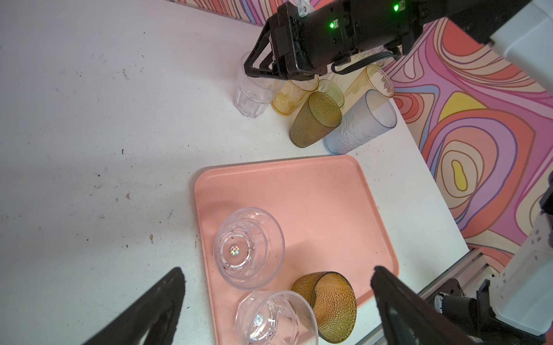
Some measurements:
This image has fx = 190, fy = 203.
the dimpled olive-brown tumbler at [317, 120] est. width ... 7.0 cm
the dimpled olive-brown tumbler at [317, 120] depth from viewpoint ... 34.1 cm
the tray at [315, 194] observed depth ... 39.7 cm
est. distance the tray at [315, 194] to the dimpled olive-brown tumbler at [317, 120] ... 14.1 cm
